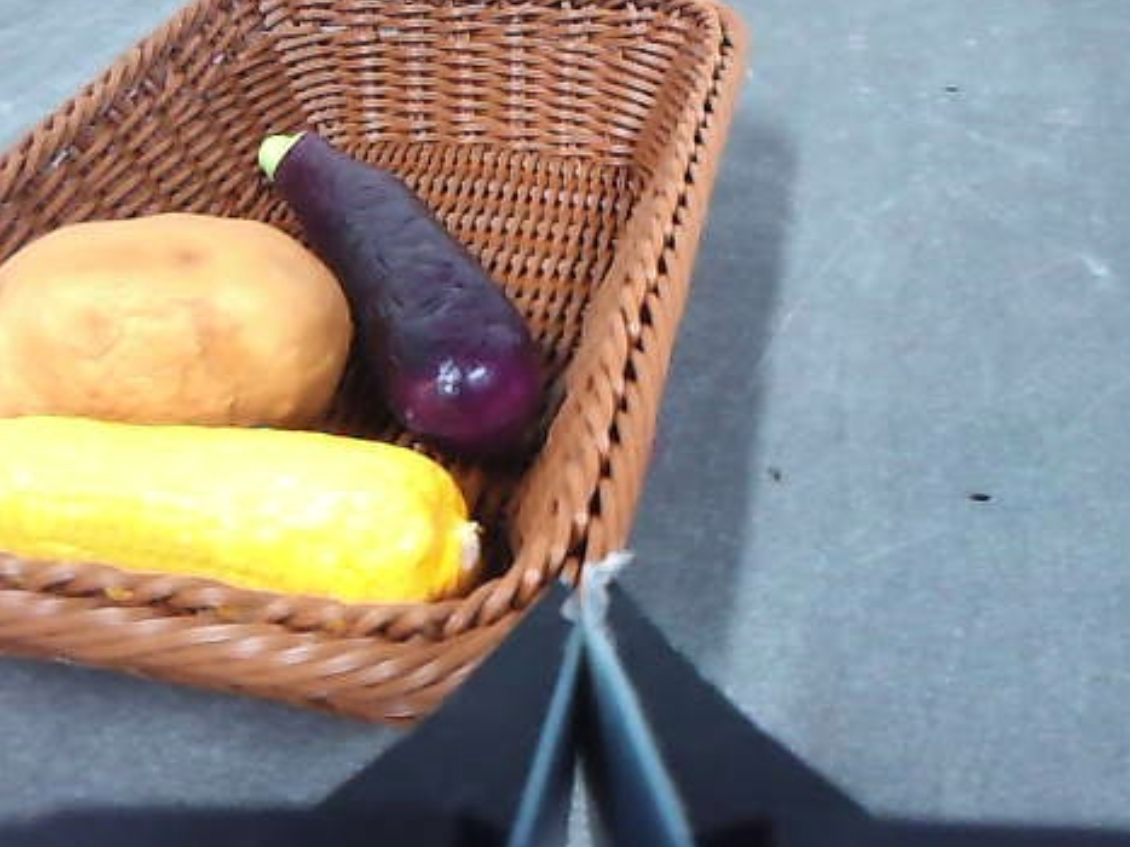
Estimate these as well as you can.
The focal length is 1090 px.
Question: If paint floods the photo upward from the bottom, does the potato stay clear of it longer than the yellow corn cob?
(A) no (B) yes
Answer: B

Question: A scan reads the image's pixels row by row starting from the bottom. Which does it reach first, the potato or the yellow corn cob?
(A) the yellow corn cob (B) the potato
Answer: A

